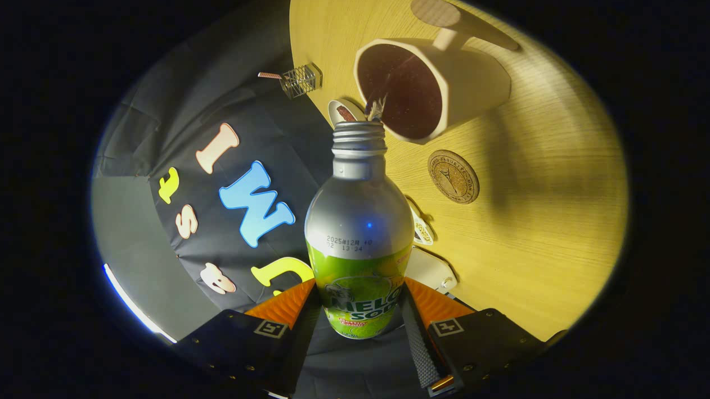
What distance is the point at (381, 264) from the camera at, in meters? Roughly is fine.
It's roughly 0.09 meters from the lens.
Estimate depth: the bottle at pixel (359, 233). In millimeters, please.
Maybe 84 millimeters.
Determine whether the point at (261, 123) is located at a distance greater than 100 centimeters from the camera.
No.
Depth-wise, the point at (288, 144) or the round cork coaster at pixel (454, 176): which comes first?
the round cork coaster at pixel (454, 176)
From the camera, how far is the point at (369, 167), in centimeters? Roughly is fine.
The depth is 9 centimeters.
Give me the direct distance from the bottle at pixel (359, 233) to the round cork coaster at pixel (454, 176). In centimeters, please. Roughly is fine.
I'd say 24 centimeters.
